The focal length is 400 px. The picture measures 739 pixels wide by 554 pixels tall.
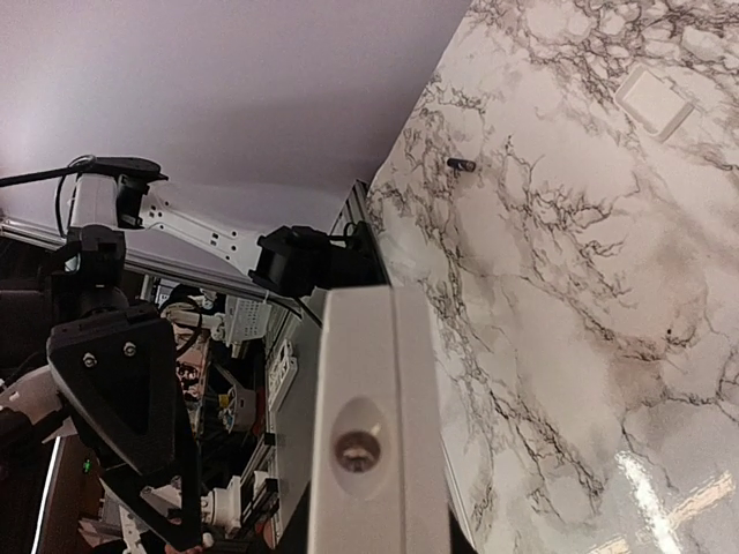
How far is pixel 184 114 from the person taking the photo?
1.844 ft

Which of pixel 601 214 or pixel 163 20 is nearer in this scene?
pixel 601 214

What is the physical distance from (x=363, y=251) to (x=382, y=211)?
0.063m

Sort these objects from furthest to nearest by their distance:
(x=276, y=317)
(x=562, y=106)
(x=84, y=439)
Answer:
(x=276, y=317)
(x=562, y=106)
(x=84, y=439)

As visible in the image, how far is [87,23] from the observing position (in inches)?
16.71

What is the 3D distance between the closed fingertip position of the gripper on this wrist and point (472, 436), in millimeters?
235

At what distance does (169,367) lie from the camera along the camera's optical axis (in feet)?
0.540

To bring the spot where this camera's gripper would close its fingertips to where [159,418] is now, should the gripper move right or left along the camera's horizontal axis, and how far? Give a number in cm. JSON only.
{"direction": "left", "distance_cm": 8.5}

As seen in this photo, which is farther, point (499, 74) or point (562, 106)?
point (499, 74)

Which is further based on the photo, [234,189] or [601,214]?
[234,189]

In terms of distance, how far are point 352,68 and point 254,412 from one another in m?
2.231

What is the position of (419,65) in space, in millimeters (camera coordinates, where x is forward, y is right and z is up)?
(555, 92, 324)

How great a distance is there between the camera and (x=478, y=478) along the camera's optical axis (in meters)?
0.275

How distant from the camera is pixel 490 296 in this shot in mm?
323

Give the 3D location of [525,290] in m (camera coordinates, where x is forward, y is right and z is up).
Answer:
(0.287, 0.127, -0.012)

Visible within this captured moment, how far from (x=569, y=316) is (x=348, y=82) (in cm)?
48.6

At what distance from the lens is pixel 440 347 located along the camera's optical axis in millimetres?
369

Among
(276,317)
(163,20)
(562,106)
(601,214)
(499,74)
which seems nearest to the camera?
(601,214)

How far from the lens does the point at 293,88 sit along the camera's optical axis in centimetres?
56.3

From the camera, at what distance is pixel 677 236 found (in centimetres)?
17.8

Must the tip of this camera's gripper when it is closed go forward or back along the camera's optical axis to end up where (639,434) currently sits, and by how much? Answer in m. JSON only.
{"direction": "forward", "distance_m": 0.078}

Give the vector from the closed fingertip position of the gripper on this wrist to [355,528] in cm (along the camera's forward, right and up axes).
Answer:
(-5.7, -0.3, 2.4)

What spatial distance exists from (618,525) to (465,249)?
271 millimetres

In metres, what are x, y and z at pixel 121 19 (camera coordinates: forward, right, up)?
(0.437, -0.358, 0.383)

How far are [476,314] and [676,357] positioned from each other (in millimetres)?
183

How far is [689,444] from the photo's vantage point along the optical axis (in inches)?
5.60

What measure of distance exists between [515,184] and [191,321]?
128.7 cm
